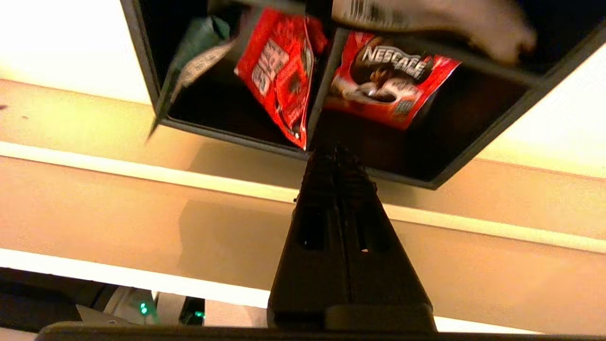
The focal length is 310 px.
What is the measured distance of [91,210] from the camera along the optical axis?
6.79 inches

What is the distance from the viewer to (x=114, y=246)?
16.0cm

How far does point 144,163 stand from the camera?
0.641 ft

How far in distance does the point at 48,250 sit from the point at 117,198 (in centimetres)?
4.2

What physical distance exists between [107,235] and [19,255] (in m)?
0.038

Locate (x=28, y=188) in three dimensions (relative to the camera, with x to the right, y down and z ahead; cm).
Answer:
(-16.2, 1.3, 17.6)

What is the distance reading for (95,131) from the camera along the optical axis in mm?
210

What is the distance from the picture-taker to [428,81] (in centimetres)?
18.4

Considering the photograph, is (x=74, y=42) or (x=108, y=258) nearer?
(x=108, y=258)

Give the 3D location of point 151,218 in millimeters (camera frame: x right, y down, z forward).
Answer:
(-89, 30, 176)

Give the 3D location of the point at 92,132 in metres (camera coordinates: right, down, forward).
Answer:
(-0.146, -0.024, 0.208)

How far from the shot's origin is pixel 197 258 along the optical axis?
16.3 cm

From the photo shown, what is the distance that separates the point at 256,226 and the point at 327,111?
90mm

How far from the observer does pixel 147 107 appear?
0.238 metres

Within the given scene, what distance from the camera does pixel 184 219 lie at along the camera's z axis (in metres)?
0.180

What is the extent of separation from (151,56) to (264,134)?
0.071 m

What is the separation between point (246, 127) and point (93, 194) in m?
0.101

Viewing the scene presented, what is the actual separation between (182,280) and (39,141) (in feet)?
0.455

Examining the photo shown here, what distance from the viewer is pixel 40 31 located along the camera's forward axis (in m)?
0.208
